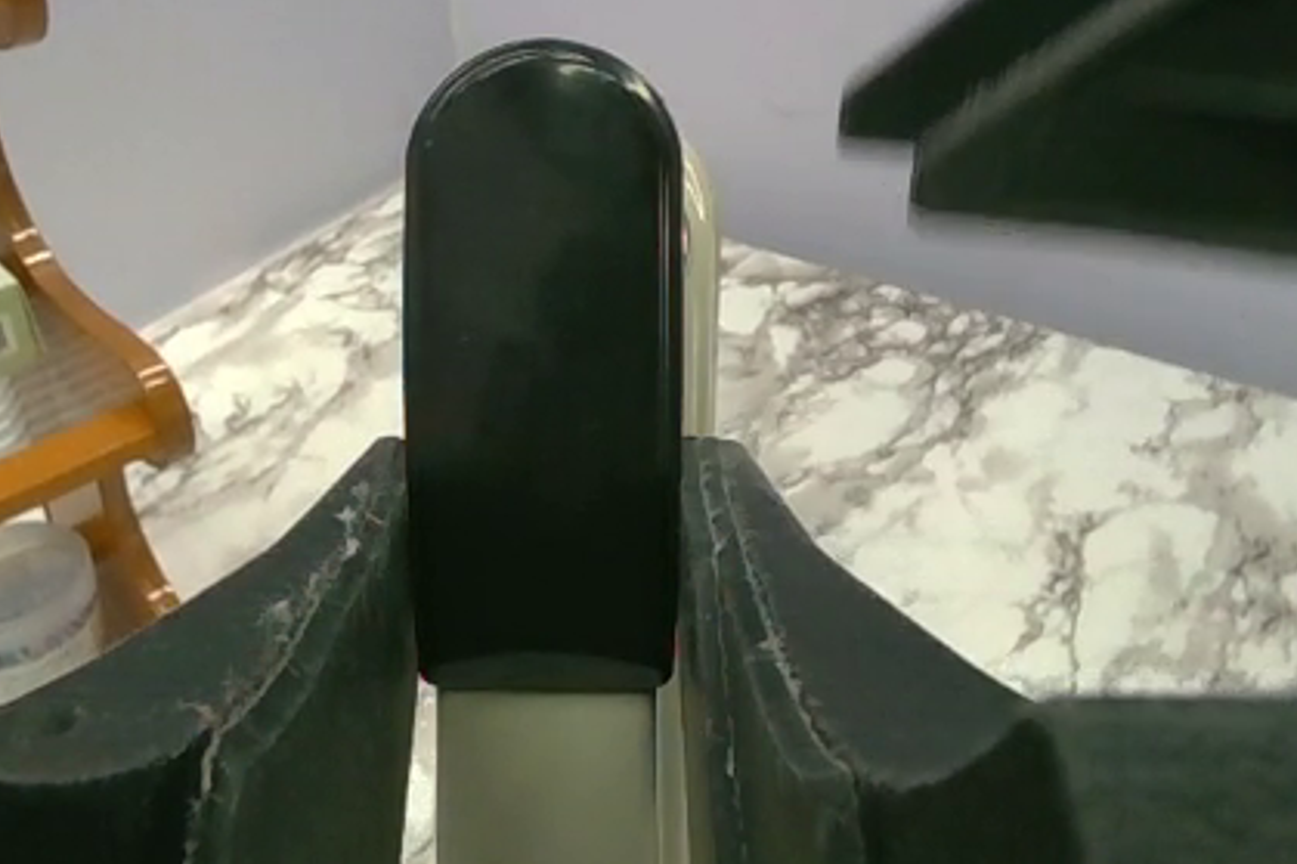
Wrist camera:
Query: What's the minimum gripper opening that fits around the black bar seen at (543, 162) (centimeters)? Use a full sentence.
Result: Measured across, the black bar seen at (543, 162) comes to 2.6 cm.
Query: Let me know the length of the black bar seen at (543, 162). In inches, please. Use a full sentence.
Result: The longest visible dimension of the black bar seen at (543, 162) is 2.4 in.
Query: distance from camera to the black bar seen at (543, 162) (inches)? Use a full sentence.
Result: In camera coordinates, the black bar seen at (543, 162) has a depth of 5.1 in.
